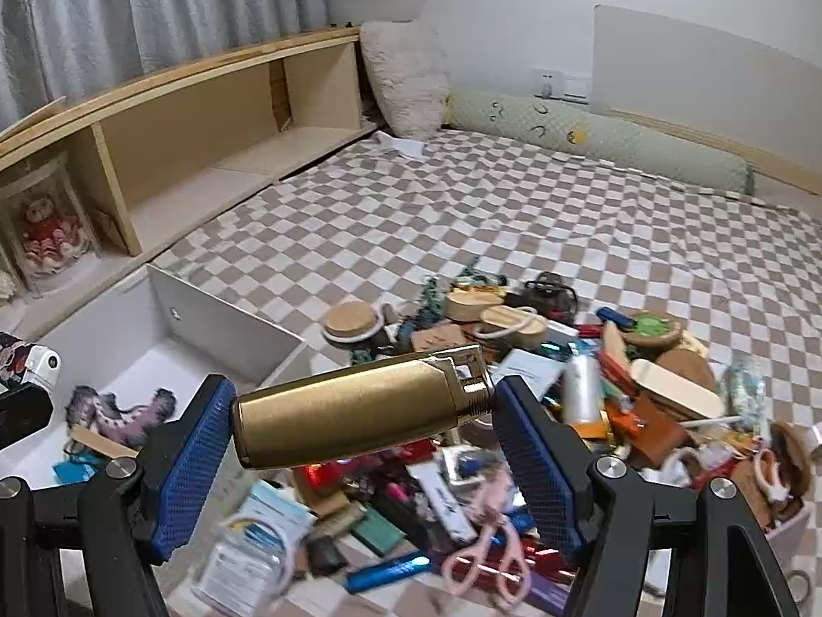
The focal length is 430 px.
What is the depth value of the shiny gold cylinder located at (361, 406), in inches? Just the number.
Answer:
4.1
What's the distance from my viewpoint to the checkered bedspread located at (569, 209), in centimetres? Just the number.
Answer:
78.2
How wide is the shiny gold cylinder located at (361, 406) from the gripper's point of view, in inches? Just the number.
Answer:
0.9
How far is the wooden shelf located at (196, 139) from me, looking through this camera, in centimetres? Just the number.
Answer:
97.7
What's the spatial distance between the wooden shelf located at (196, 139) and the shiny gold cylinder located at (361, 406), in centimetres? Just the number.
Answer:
103.5
